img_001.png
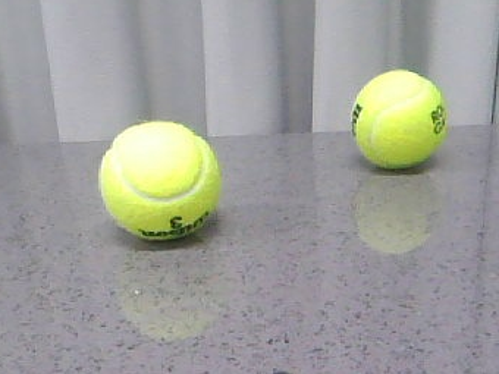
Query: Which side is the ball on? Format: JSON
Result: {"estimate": "left"}
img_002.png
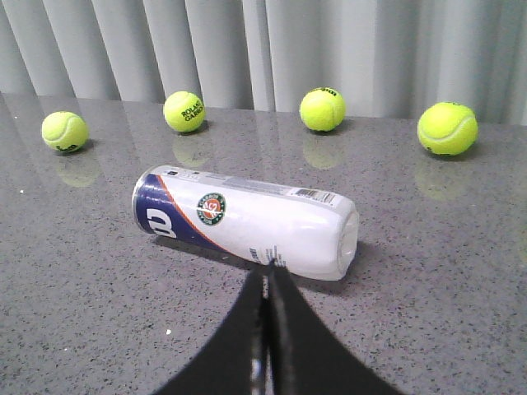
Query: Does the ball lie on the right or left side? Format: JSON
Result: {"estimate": "right"}
